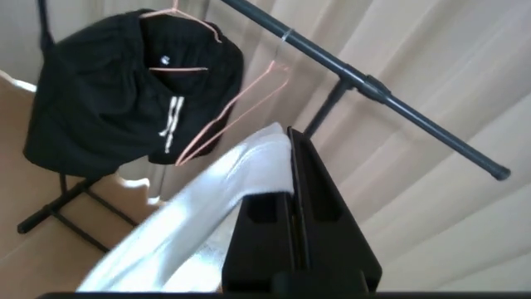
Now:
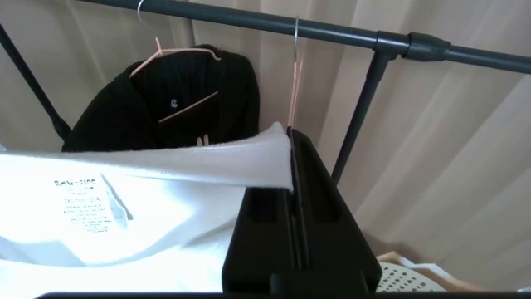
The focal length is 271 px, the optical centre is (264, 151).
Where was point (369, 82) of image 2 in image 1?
[329, 103]
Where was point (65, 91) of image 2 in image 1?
[61, 15]
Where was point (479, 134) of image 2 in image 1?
[402, 191]
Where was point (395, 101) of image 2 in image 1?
[348, 139]
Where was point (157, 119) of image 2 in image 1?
[147, 65]
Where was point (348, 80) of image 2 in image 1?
[317, 107]
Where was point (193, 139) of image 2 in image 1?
[171, 95]
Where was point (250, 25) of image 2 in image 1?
[255, 19]
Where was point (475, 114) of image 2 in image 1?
[404, 173]
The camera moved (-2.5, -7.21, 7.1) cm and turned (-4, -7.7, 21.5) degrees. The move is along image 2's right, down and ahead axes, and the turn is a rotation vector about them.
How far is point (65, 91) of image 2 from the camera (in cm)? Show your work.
In image 1: (61, 15)
Lens distortion: small
Without the rotation = (61, 15) rotated by (4, 7.7, -21.5) degrees = (73, 78)
Parallax in y = 78 - 91 = -13 px
Pixels from centre = 78 - 151 = -73 px
Depth = (focal length × move down - pixels from centre × move ahead) / parallax = (271 × (-7.21) - (-73) × 7.1) / (-13) = (-1953.91 - (-518.3)) / (-13) = -1435.61 / (-13) = 110.4 cm
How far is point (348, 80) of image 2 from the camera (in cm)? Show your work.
In image 1: (317, 107)
Lens distortion: small
Without the rotation = (317, 107) rotated by (4, 7.7, -21.5) degrees = (332, 62)
Parallax in y = 62 - 80 = -18 px
Pixels from centre = 62 - 151 = -89 px
Depth = (focal length × move down - pixels from centre × move ahead) / parallax = (271 × (-7.21) - (-89) × 7.1) / (-18) = (-1953.91 - (-631.9)) / (-18) = -1322.01 / (-18) = 73.4 cm
